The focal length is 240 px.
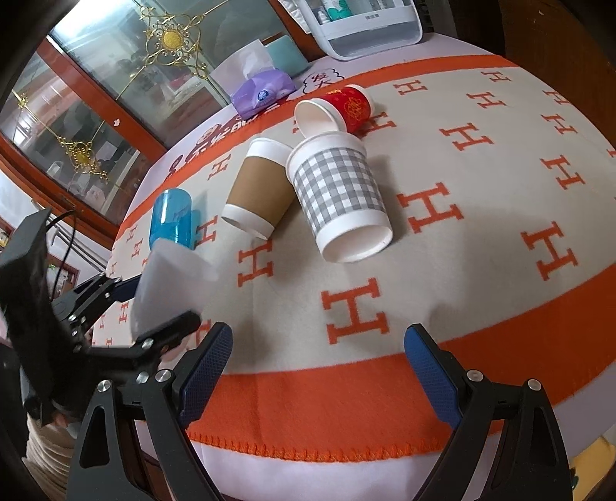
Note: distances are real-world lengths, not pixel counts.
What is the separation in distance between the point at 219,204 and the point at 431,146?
284 mm

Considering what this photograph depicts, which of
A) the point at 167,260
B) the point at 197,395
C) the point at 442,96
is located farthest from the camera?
the point at 442,96

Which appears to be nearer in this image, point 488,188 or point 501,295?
point 501,295

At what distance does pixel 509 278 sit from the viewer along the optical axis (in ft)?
0.43

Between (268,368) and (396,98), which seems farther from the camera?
(396,98)

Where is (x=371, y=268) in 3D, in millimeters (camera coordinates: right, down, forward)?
(41, 2, 181)

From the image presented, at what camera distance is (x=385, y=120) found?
9.80 inches

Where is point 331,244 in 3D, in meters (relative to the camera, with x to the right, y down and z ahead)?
(0.008, -0.013, 0.158)

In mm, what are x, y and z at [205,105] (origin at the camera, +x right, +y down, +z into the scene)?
(-393, -551, 605)

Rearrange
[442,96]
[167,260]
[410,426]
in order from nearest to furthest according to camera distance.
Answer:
[410,426]
[167,260]
[442,96]

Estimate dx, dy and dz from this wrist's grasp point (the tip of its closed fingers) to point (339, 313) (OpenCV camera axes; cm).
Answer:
(1.5, 0.0, 4.7)

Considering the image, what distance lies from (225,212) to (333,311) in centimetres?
13.2

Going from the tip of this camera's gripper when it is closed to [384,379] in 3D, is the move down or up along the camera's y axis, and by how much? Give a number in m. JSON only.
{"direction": "down", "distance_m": 0.041}

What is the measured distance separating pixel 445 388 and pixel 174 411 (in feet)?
0.31

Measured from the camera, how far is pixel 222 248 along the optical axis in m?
0.27

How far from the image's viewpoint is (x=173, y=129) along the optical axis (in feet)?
2.11

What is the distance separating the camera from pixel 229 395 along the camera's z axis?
7.21 inches

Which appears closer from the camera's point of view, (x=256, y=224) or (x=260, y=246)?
(x=256, y=224)

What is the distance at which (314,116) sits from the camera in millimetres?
224

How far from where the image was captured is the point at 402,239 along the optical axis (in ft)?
0.59

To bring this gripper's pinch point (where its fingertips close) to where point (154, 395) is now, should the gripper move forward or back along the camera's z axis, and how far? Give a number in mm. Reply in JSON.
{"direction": "back", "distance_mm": 73}

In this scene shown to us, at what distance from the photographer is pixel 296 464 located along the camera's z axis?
0.14 m

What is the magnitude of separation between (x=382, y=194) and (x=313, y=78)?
41.8cm

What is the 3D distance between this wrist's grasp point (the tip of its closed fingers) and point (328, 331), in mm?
47

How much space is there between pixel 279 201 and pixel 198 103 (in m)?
0.73

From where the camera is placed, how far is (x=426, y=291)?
155 mm

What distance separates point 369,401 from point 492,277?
0.407ft
